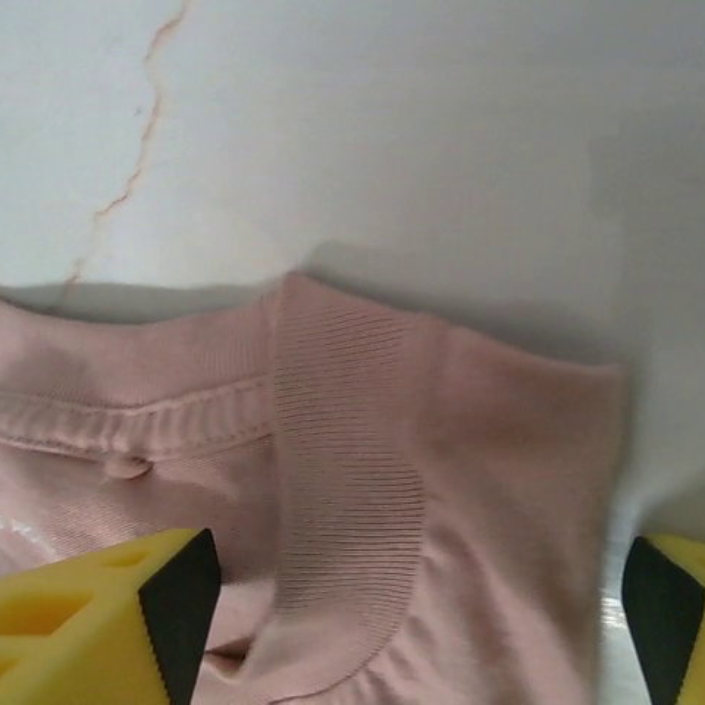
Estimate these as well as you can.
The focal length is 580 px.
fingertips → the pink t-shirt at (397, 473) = 14 mm
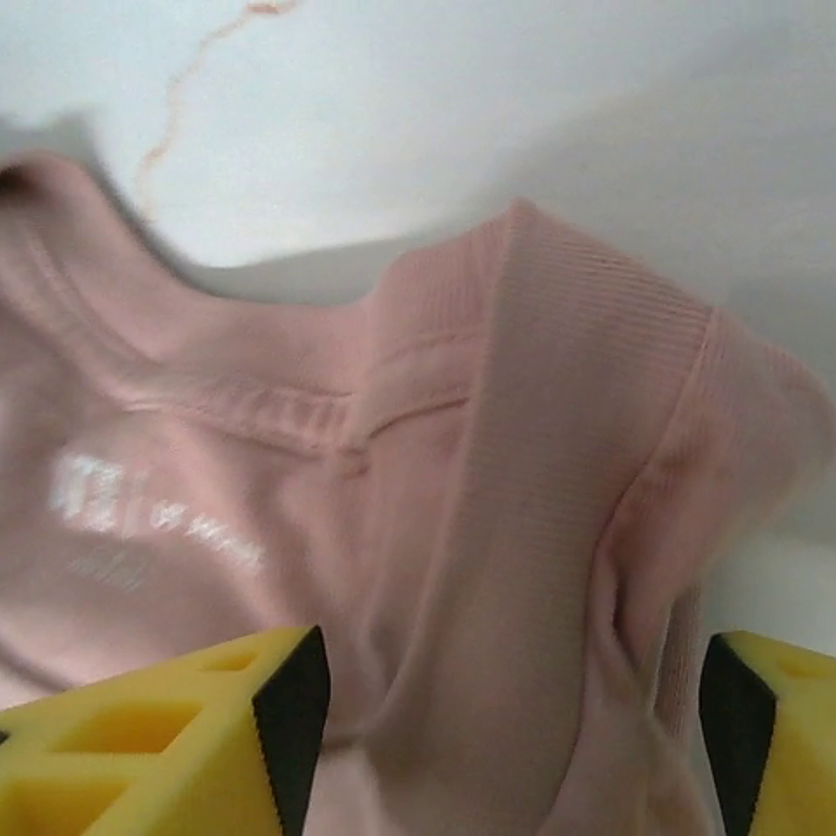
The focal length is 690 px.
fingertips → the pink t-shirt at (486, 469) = 29 mm
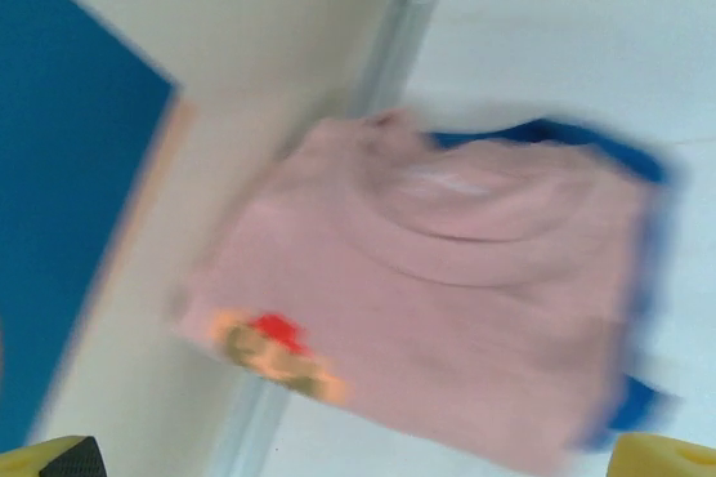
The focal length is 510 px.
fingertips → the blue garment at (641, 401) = 229 mm
